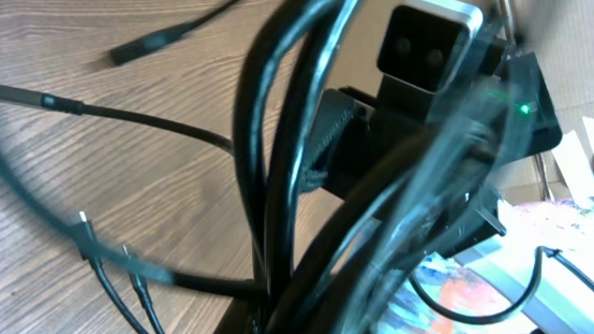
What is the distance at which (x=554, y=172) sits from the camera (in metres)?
0.804

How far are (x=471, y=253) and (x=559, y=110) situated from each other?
0.628 meters

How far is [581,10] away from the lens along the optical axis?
2.233ft

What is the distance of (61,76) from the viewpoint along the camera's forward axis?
37.5cm

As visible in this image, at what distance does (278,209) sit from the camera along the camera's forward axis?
0.257 feet

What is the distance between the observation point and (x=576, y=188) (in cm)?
80.0

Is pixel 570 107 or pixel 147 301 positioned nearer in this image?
pixel 147 301

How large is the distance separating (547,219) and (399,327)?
1.979ft

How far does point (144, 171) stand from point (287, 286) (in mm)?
412

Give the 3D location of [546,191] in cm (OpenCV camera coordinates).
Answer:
(58.0, 5.8, 82.8)

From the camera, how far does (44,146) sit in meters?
0.347

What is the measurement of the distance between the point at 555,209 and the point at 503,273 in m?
0.671

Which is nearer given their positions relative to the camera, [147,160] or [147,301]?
[147,301]

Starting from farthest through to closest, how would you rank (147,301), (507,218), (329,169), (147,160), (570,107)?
(570,107), (147,160), (147,301), (507,218), (329,169)

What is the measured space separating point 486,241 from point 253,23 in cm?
60.9

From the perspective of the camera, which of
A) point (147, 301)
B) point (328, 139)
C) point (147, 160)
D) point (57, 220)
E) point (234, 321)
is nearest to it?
point (234, 321)

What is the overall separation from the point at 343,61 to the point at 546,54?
0.424 m

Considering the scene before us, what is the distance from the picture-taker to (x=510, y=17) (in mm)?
724

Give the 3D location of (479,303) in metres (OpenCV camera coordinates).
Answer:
(0.542, 0.405, 1.041)

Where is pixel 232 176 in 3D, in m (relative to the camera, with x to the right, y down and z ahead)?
(-0.109, 0.016, 0.579)

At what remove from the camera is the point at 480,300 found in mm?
1035

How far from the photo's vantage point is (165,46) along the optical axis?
511 mm

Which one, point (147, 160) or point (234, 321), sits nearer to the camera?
point (234, 321)
